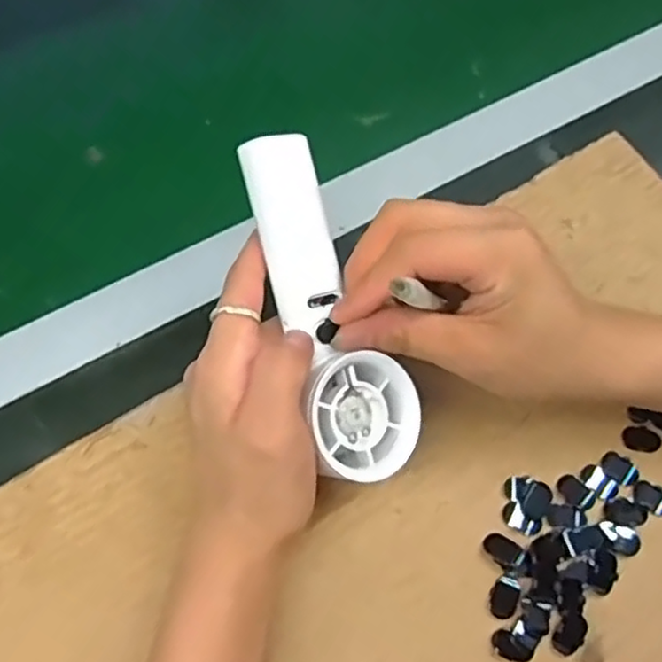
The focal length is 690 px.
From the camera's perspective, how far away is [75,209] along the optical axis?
423mm

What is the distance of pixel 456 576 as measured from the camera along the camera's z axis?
13.19 inches

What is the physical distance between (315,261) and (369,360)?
0.05 meters

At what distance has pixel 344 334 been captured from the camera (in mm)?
302

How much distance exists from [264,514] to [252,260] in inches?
4.45

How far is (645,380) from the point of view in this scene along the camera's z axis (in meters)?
0.31

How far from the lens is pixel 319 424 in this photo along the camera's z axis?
0.977ft

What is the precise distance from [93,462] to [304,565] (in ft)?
0.39

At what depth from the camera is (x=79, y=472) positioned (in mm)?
349

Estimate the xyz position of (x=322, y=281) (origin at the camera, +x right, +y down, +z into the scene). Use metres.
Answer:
(-0.004, -0.023, 0.317)

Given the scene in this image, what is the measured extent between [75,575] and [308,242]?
0.630 ft

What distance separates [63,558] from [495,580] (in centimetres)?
20.8

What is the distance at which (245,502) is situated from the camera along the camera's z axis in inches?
10.87

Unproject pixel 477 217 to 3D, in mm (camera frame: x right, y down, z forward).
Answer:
(63, -49, 298)

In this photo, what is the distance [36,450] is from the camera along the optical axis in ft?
1.17

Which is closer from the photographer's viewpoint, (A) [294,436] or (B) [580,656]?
(A) [294,436]

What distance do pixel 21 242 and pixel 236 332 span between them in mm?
198

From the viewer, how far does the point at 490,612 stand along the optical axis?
1.078 feet

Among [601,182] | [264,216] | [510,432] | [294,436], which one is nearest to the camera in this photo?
[294,436]

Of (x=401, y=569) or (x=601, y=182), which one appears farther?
(x=601, y=182)

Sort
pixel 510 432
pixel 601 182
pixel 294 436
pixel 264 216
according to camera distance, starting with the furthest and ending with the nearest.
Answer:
pixel 601 182, pixel 510 432, pixel 264 216, pixel 294 436

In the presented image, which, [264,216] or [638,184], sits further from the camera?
[638,184]

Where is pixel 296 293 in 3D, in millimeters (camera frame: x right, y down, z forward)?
(-16, -17, 315)
